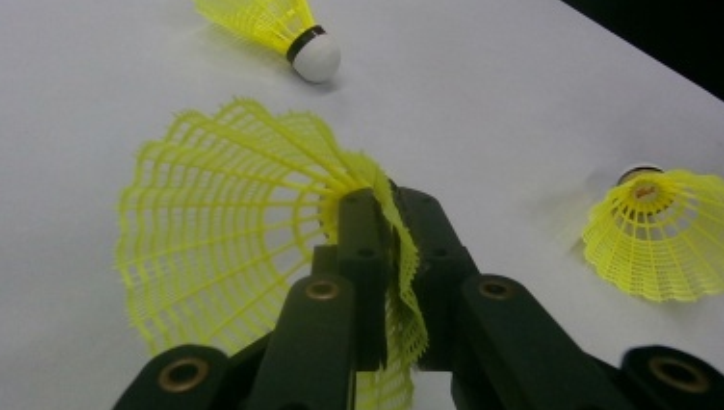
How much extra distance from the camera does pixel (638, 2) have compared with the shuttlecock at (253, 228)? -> Pixel (638, 2) is 21.6 inches farther back.
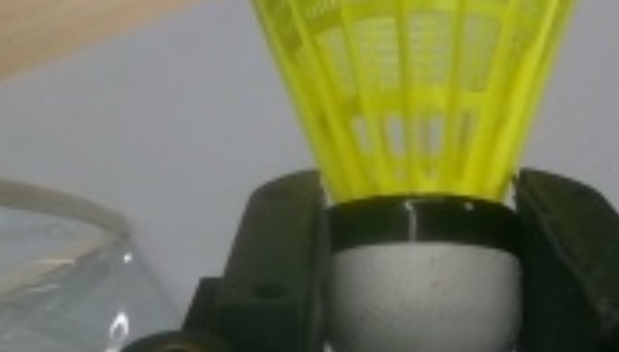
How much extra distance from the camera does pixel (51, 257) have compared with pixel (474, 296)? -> Pixel (51, 257) is 10.3 inches farther back.
